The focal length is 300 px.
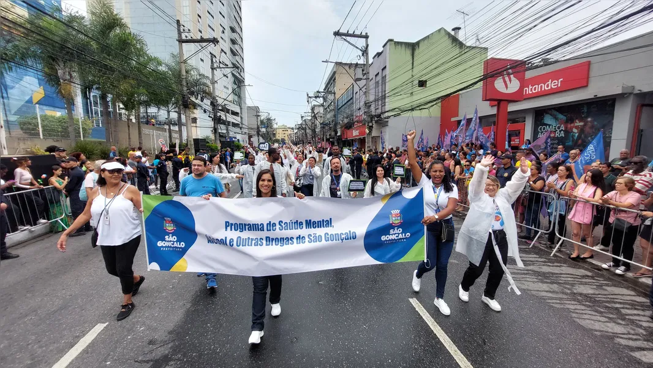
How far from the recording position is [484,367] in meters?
2.57

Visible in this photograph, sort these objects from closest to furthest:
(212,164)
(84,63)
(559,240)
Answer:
(559,240) → (212,164) → (84,63)

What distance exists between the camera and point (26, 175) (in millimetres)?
6863

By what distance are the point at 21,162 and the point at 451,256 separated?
9527 mm

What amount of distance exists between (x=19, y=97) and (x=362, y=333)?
36537mm

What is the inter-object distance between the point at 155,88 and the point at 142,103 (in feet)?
17.7

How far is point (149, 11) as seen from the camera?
144 feet

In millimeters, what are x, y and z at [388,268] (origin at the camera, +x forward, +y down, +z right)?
(4664, 1310, 958)

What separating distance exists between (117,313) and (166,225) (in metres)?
1.26

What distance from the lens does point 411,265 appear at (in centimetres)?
475

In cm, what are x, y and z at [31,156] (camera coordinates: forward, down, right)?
(746, -68, -734)

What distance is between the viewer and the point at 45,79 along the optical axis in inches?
696

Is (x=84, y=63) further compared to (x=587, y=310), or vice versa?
(x=84, y=63)

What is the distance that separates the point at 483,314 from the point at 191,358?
10.0 feet

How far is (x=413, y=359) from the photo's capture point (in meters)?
2.66

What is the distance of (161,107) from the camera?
32250 mm

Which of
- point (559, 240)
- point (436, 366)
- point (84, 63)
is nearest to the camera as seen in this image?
point (436, 366)

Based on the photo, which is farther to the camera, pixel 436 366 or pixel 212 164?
pixel 212 164

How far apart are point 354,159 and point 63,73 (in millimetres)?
17803

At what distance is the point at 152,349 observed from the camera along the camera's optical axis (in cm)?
282

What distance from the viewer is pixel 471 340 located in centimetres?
293

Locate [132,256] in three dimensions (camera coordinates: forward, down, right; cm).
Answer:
(335, 80, -217)
